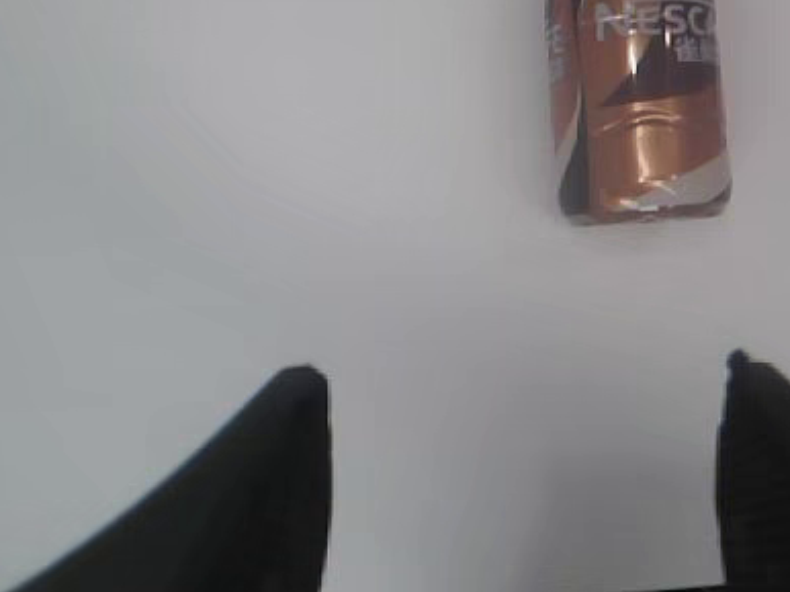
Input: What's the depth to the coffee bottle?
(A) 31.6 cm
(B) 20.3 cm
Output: (A)
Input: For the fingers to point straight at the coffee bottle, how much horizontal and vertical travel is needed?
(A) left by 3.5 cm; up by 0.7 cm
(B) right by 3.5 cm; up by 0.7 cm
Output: (B)
